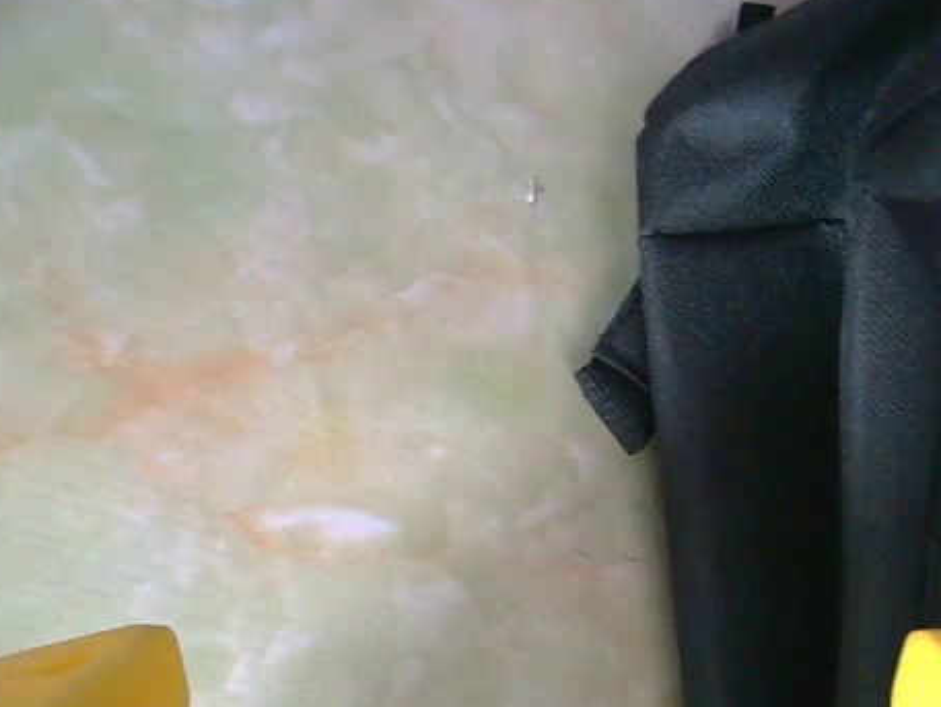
> how much sideways and how much vertical for the gripper to target the black bag fabric near (896, 341)
Use millimetres. Roughly is fine.
right by 67 and up by 2
> What is the remaining forward travel for the fingers to reach the black bag fabric near (896, 341) in millimetres? Roughly is fine. Leave out the unit.
69
